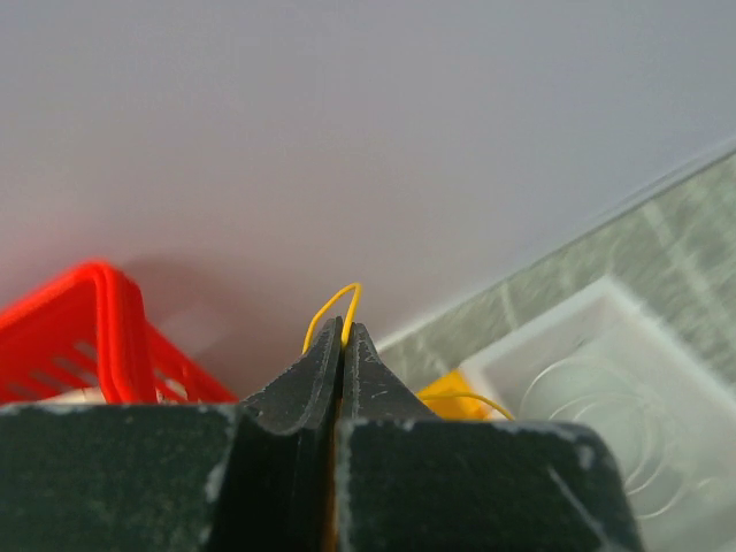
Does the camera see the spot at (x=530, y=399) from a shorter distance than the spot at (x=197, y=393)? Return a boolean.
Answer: false
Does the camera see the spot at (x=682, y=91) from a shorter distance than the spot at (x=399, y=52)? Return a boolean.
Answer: false
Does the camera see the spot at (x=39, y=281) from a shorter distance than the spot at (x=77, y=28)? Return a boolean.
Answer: false
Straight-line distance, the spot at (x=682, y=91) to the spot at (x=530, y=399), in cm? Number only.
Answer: 25.2
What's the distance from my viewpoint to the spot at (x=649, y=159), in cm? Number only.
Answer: 37.1
